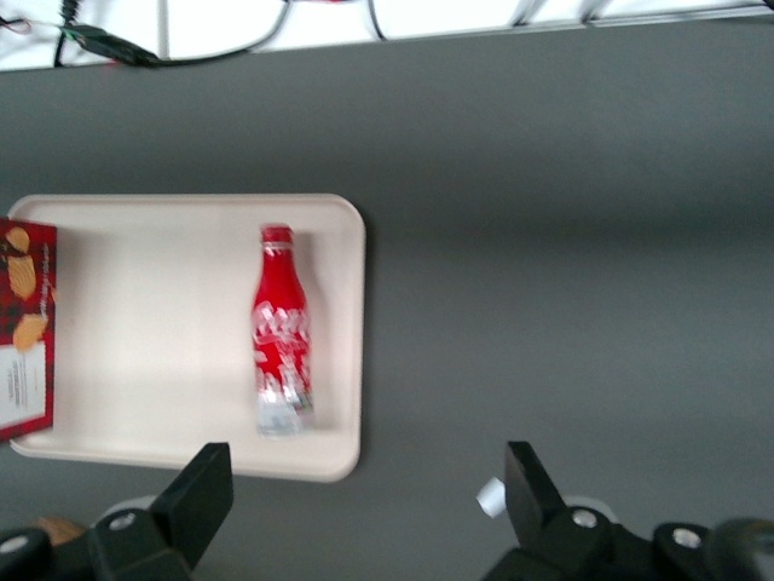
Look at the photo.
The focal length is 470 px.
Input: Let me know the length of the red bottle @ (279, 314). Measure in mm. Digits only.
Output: 195
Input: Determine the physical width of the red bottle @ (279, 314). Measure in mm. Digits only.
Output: 50
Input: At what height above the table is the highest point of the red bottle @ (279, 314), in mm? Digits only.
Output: 43
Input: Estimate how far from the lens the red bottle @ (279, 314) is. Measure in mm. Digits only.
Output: 421
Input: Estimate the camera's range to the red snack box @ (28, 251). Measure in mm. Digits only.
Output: 457
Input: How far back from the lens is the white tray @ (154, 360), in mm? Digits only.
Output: 476
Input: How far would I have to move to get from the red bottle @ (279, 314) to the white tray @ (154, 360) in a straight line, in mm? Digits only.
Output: 161
